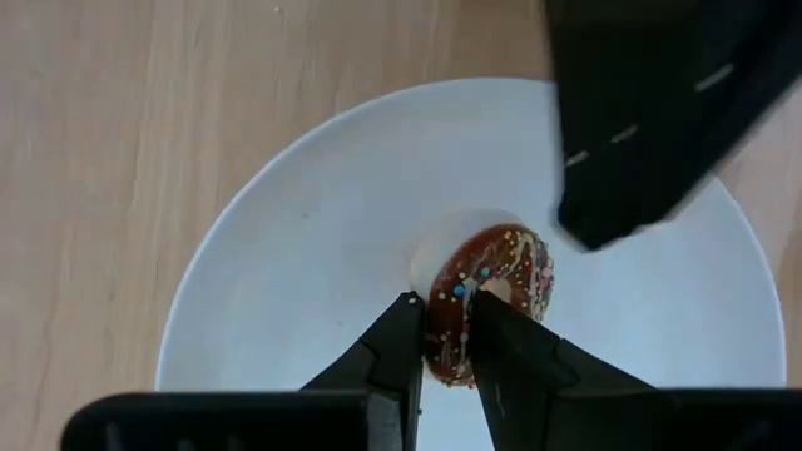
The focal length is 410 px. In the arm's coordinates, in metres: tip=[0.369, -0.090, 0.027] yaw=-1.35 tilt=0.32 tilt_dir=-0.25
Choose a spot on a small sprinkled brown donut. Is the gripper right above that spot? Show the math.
Small sprinkled brown donut: at (494, 256)
Going straight down, the gripper lands at: (441, 299)
Offset right in the picture ≈ 0.012 m
Offset up in the picture ≈ 0.013 m
Picture right, in the arm's axes = (cos(yaw), sin(yaw)) = (cos(-1.35), sin(-1.35)) = (0.219, -0.976)
Picture up, in the arm's axes = (-sin(yaw), cos(yaw)) = (0.976, 0.219)
Move = offset right × picture right + offset up × picture up = 0.012 × (0.219, -0.976) + 0.013 × (0.976, 0.219) = (0.015, -0.009) m
Goal = tip + move = (0.369, -0.090) + (0.015, -0.009) = (0.384, -0.099) m
Length of the move = √(0.015² + (-0.009)²) = 0.017 m
Lined up (within 0.02 m)? 0.017 < 0.02, so yes
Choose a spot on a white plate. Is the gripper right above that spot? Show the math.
White plate: at (288, 251)
Going straight down, the gripper lands at: (441, 299)
Offset right in the picture ≈ -0.042 m
Offset up in the picture ≈ 0.012 m
Picture right, in the arm's axes = (cos(yaw), sin(yaw)) = (cos(-1.35), sin(-1.35)) = (0.219, -0.976)
Picture up, in the arm's axes = (-sin(yaw), cos(yaw)) = (0.976, 0.219)
Move = offset right × picture right + offset up × picture up = -0.042 × (0.219, -0.976) + 0.012 × (0.976, 0.219) = (0.003, 0.044) m
Goal = tip + move = (0.369, -0.090) + (0.003, 0.044) = (0.372, -0.046) m
Length of the move = √(0.003² + 0.044²) = 0.044 m
Lined up (within 0.02 m)? 0.044 ≥ 0.02, so no
